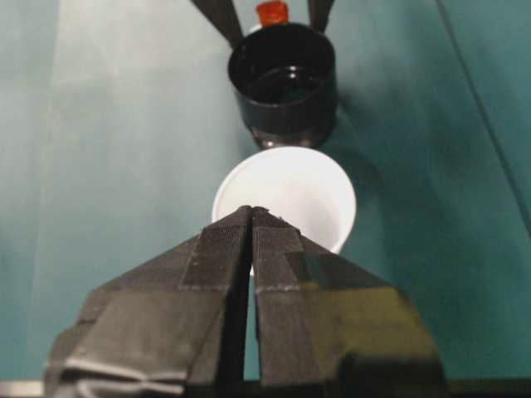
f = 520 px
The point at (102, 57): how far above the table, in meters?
0.000
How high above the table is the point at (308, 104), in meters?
0.049
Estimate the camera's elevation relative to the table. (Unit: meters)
0.307
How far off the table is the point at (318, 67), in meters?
0.034
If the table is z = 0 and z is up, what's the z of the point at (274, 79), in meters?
0.021
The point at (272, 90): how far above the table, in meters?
0.018
